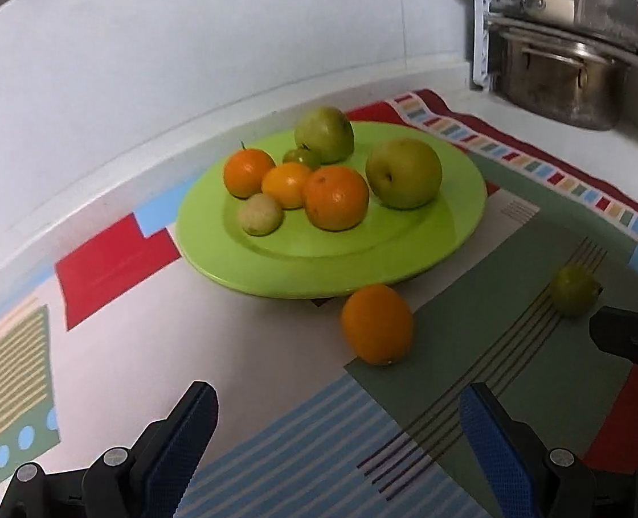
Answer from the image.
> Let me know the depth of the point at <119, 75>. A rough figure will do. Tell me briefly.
About 227mm.
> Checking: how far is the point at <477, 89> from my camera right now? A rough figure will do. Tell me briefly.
Around 452mm.
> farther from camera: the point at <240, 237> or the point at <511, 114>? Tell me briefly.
The point at <511, 114> sits farther back.
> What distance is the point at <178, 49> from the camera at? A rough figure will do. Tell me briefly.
About 245mm from the camera.
